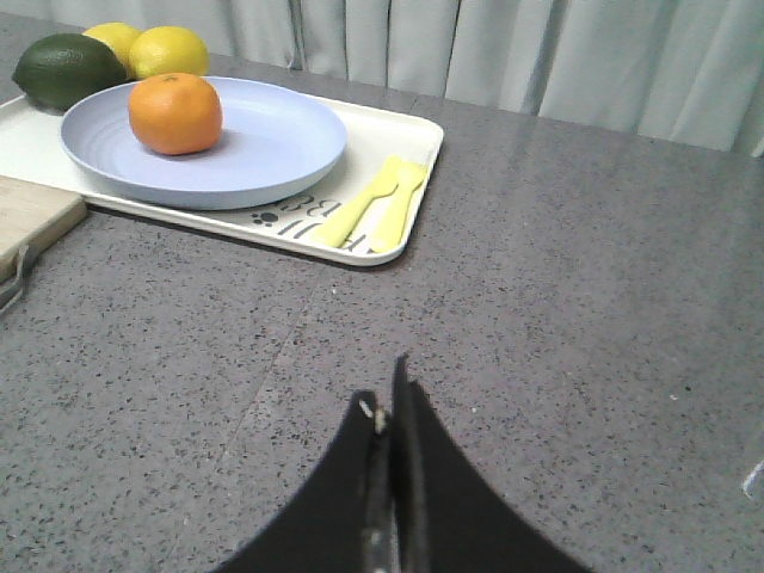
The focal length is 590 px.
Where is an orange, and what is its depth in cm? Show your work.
Pixel: (173, 108)
Edge pixels: (174, 73), (174, 154)
Size in the image = 154 - 73 = 81 px
Real size ≈ 6.3 cm
Distance from the camera = focal length × real size / size in the image = 590 × 6.3 / 81 = 45.9 cm
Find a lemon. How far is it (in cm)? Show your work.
Pixel: (165, 48)
Edge pixels: (130, 53), (206, 49)
Size in the image = √((206 - 130)² + (53 - 49)²) = 76 px
Real size ≈ 7.1 cm
Distance from the camera = focal length × real size / size in the image = 590 × 7.1 / 76 = 55.1 cm
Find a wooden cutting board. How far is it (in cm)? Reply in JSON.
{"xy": [38, 214], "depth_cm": 38.4}
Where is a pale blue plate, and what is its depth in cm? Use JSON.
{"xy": [282, 142], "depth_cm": 54.7}
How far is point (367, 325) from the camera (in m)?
0.36
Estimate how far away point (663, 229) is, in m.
0.50
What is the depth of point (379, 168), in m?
0.53
